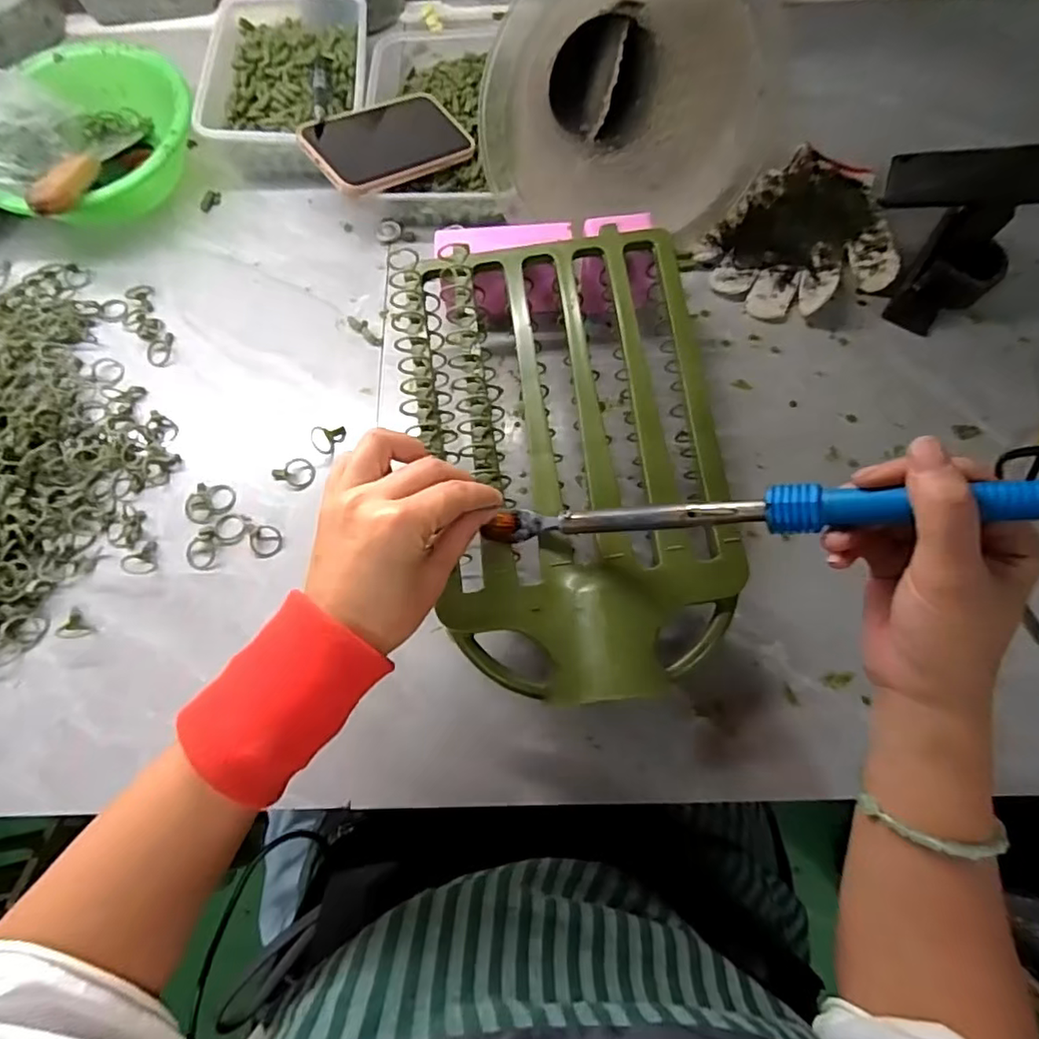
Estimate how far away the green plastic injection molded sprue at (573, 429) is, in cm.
40.6
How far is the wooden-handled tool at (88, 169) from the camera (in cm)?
54.6
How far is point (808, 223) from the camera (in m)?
0.529
